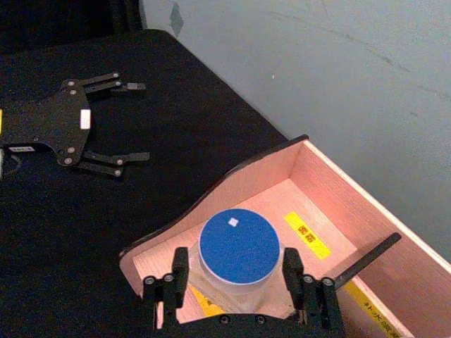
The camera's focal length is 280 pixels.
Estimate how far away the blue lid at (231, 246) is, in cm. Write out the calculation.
Real span ~ 4.4 cm
Endpoints: (199, 246), (279, 246)
Span in pixels = 279 - 199 = 80 px
Depth = focal length * real span / span in pixels = 280 * 4.4 / 80 = 15.4 cm
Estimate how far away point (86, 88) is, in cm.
27.0
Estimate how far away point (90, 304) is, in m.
0.276
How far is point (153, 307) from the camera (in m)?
0.121
